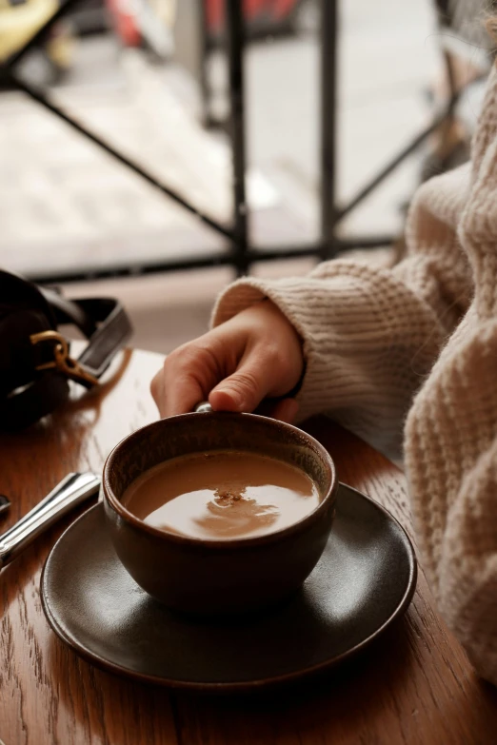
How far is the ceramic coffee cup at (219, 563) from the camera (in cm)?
42.9
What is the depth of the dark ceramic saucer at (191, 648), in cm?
45.6
